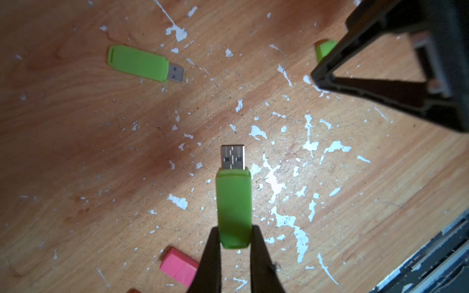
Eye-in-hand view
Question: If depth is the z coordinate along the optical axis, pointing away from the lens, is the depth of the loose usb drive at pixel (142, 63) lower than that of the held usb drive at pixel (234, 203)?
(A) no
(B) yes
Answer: A

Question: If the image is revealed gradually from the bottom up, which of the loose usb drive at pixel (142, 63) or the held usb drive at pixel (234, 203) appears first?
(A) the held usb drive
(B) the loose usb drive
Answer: A

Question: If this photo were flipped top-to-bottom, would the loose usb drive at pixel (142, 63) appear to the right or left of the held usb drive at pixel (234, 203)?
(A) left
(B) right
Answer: A

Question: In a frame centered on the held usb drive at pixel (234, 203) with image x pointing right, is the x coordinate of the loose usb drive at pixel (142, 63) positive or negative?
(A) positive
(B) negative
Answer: B

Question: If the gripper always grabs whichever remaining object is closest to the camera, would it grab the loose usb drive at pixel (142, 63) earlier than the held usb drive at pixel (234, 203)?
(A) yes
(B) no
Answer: B

